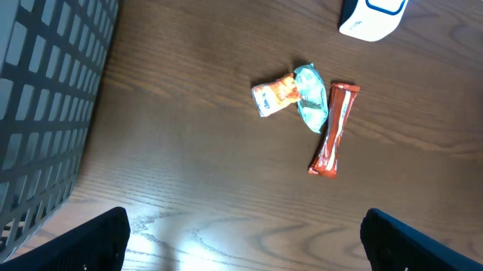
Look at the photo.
the dark grid forward offset from fingertips along the gripper's pointing direction (cm): 11.9
gripper advance to level with the orange packet @ (275, 94) (cm): 31.9
TCP lateral offset to the dark grid (cm; count right as positive): -17.6
fingertip-to-teal packet @ (312, 102) lateral offset (cm; count right as positive): 11.7
finger-to-red snack bar @ (344, 91) gap (cm): 41.4
sideways offset of the orange packet @ (275, 94) from fingertips (cm; positive means right): 5.4
